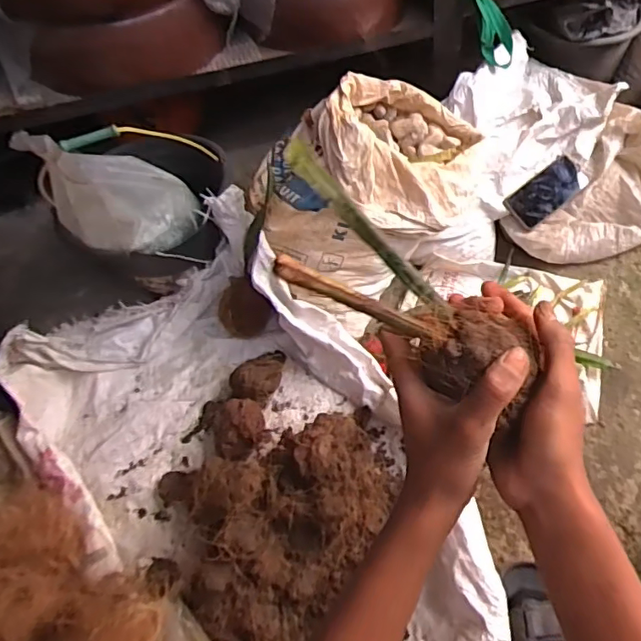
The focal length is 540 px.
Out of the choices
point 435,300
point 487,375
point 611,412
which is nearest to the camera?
point 487,375

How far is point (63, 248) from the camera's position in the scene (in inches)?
36.84

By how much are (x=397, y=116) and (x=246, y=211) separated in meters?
0.326

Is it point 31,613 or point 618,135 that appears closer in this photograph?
point 31,613

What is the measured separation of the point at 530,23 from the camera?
101.8 centimetres

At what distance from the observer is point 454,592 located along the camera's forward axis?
67.1 centimetres

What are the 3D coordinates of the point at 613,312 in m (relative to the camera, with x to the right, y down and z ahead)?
(0.510, -0.014, 0.870)

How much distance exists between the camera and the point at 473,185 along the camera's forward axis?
85.5 centimetres

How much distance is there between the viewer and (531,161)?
0.928m

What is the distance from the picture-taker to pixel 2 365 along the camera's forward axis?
83.8 centimetres

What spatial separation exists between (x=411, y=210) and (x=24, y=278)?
1.910ft

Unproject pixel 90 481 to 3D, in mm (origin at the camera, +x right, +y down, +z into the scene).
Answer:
(-293, 203, 843)

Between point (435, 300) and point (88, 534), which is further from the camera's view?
point (88, 534)

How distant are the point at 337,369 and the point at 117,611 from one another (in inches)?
15.32

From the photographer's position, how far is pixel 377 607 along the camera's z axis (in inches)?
14.25

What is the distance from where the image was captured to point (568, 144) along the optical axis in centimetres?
93.5

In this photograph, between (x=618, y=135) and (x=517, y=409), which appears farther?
(x=618, y=135)

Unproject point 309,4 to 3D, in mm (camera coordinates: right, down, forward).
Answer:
(-16, -535, 863)

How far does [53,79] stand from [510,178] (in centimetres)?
75.7

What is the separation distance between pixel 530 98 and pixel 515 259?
0.313 metres

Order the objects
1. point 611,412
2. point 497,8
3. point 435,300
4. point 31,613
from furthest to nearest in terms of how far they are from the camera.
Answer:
point 497,8, point 611,412, point 31,613, point 435,300

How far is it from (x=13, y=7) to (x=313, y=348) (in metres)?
0.646

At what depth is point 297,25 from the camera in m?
0.895
